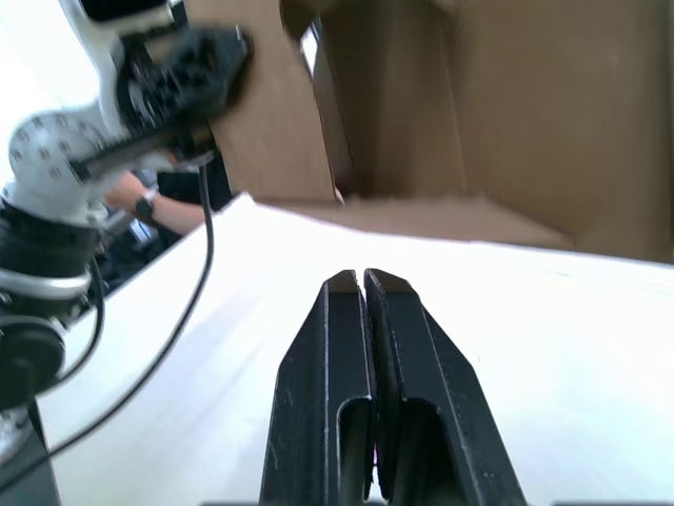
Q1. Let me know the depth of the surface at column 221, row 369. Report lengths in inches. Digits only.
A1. 14.7

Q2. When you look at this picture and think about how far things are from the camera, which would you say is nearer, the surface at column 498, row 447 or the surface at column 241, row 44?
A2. surface at column 498, row 447

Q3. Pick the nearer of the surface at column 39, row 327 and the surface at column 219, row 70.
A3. surface at column 219, row 70

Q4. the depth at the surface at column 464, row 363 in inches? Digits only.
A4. 2.6

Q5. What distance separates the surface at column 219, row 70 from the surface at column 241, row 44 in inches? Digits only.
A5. 0.7

